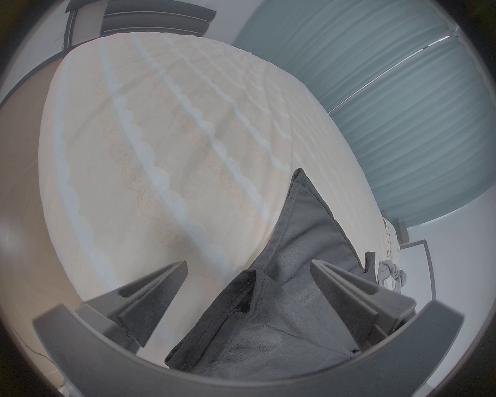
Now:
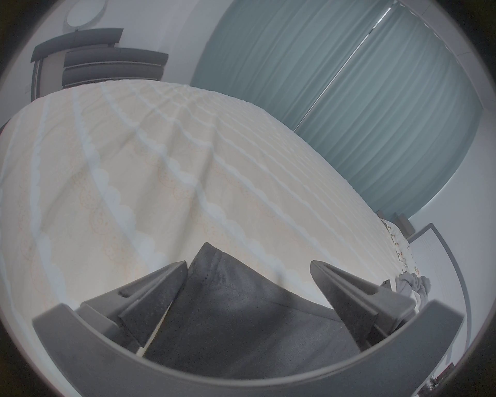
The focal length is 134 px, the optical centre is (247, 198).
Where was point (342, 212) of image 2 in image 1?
[353, 190]
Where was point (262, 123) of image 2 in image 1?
[307, 103]
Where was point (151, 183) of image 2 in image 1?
[270, 132]
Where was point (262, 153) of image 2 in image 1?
[311, 130]
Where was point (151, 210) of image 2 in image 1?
[274, 146]
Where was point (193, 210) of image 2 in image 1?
[289, 153]
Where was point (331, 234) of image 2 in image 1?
[344, 197]
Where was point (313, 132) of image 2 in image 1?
[345, 119]
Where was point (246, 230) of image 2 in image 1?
[308, 172]
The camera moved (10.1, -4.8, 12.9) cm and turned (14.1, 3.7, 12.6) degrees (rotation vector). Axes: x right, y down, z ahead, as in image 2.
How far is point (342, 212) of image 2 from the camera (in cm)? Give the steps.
In image 1: (353, 190)
Lens distortion: too large to triangulate
Estimated depth ≈ 36.5 cm
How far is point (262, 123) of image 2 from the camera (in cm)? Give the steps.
In image 1: (307, 103)
Lens distortion: too large to triangulate
Estimated depth ≈ 54.8 cm
